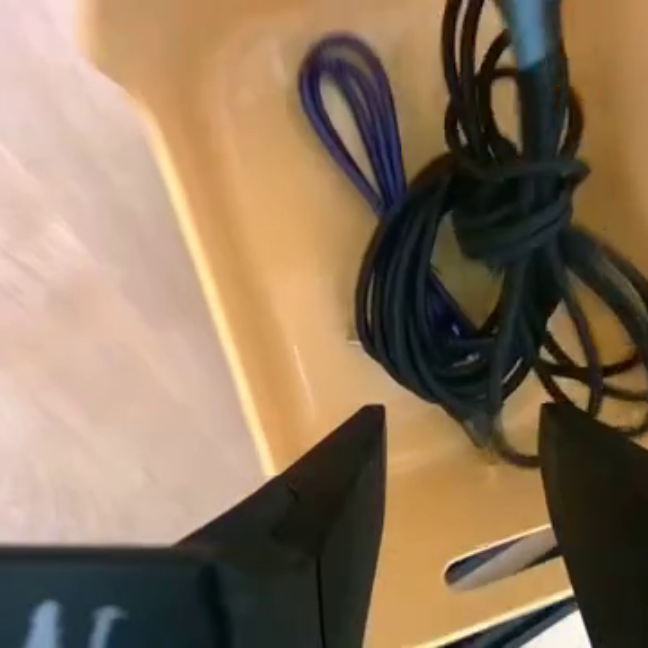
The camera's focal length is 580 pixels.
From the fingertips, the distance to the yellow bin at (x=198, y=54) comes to 145 mm.
